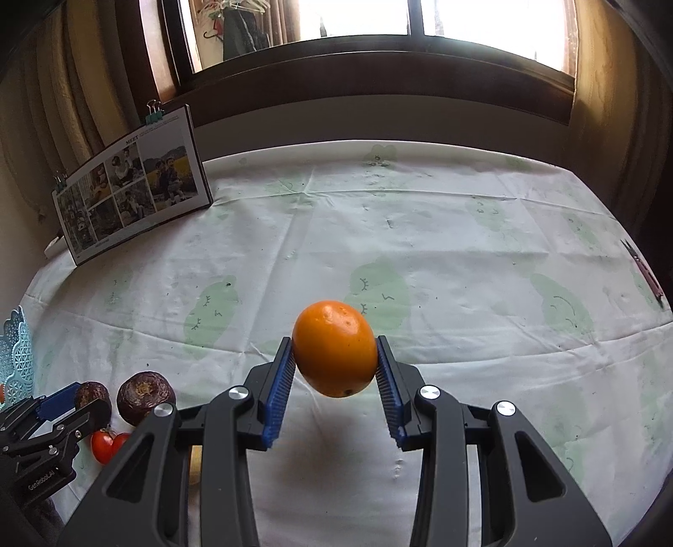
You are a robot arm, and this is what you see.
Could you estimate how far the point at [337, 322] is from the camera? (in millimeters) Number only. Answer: 102
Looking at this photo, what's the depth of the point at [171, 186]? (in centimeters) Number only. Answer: 27.3
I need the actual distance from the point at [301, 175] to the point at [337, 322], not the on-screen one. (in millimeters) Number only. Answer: 257
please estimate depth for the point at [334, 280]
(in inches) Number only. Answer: 7.3
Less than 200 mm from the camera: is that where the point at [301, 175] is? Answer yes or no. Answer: No
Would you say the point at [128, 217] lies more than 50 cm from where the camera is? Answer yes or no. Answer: No
